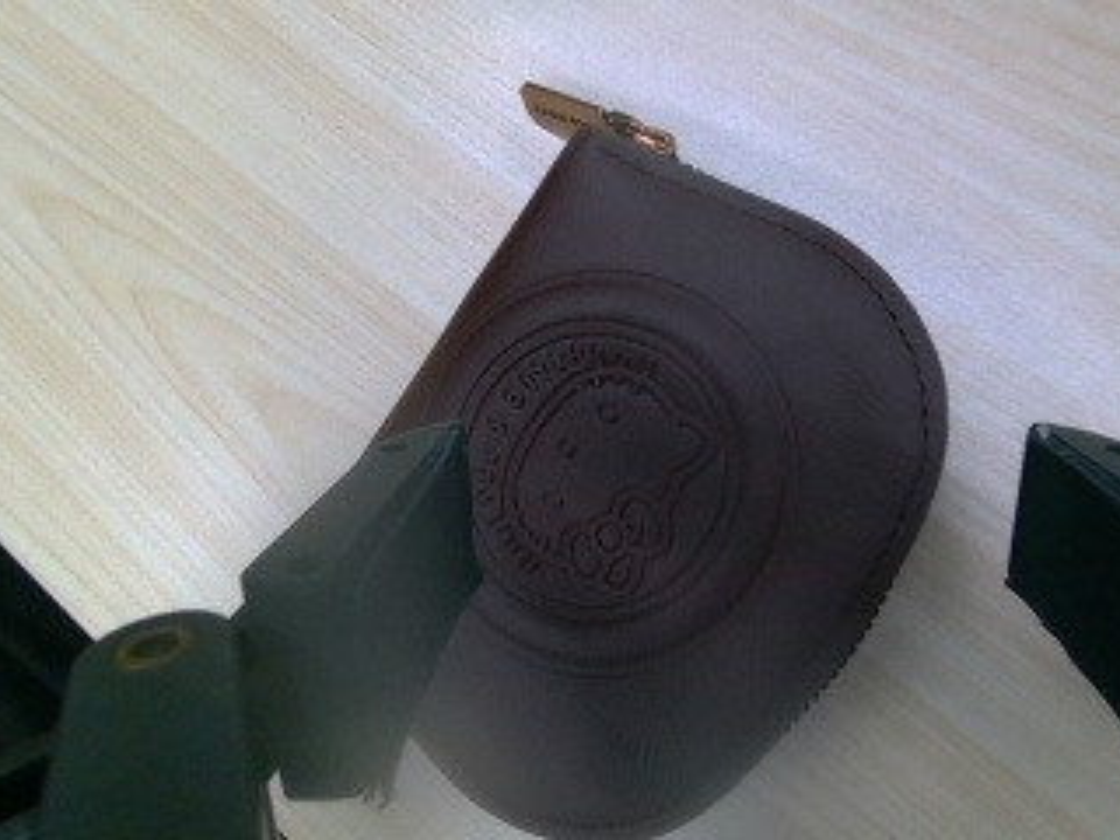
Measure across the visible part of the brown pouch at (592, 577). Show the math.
Actual size ~ 10.9 cm
Edges: (459, 786), (818, 226)
Apparent size = sqrt((818 - 459)**2 + (786 - 226)**2) = 665 px
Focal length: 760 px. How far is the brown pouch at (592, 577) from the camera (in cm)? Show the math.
Depth = focal length * actual size / apparent size = 760 * 10.9 / 665 = 12.5 cm
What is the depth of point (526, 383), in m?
0.126
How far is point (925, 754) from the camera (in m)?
0.137
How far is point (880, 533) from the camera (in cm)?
11.5
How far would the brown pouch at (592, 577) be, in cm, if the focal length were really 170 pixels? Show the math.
Depth = focal length * actual size / apparent size = 170 * 10.9 / 665 = 2.8 cm
